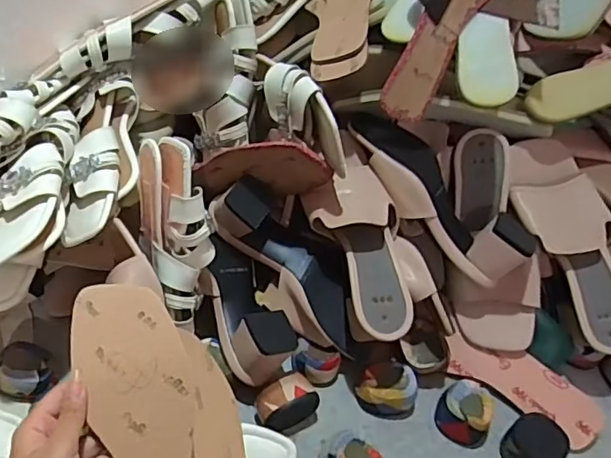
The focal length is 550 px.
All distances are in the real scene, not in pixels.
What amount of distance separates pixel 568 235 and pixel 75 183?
519 millimetres

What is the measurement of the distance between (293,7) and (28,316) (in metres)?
0.477

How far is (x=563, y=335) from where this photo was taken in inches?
27.15

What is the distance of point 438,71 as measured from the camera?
0.588 meters

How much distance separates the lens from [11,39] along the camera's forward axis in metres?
0.593

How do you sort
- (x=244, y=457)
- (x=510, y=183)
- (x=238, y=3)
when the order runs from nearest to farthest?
1. (x=244, y=457)
2. (x=238, y=3)
3. (x=510, y=183)

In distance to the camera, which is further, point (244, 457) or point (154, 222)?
point (154, 222)

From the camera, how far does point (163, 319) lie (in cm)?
40.3

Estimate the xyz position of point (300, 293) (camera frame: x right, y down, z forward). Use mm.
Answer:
(-8, 69, 598)

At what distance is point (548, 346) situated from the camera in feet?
2.295

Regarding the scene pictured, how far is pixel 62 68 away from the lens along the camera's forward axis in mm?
570

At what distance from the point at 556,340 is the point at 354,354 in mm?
238

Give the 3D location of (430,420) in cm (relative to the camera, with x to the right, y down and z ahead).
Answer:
(13.0, 20.6, 62.9)

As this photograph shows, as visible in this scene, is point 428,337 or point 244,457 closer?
point 244,457

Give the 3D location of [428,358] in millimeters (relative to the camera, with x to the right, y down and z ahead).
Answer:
(128, 141, 632)

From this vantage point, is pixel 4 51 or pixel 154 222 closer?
pixel 154 222

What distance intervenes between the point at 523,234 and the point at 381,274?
0.160 meters

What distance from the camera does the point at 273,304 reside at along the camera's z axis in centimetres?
63.4

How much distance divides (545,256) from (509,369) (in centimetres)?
13.6

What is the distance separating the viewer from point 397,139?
2.167ft

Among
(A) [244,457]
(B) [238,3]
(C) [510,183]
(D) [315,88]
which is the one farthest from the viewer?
(C) [510,183]

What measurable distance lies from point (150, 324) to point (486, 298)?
408 millimetres

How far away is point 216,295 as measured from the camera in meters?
0.596
